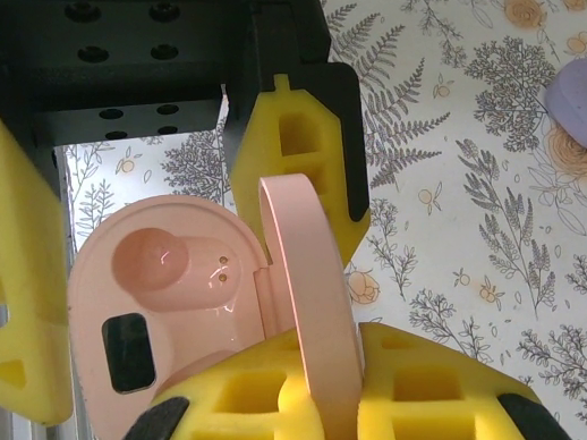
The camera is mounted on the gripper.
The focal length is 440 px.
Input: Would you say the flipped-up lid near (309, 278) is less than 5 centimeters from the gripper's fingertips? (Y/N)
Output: Y
